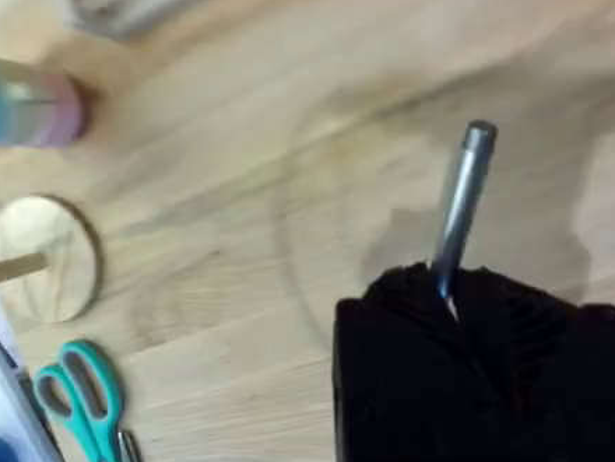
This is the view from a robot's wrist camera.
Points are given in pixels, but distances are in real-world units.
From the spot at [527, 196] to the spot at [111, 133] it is 29 centimeters.
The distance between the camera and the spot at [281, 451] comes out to 37 centimeters.
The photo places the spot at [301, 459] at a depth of 37 centimeters.
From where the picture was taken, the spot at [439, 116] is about 30 centimeters away.
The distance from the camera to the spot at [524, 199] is 29 centimeters.
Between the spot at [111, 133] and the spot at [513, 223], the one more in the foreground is the spot at [513, 223].
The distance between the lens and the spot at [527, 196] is 29 centimeters.
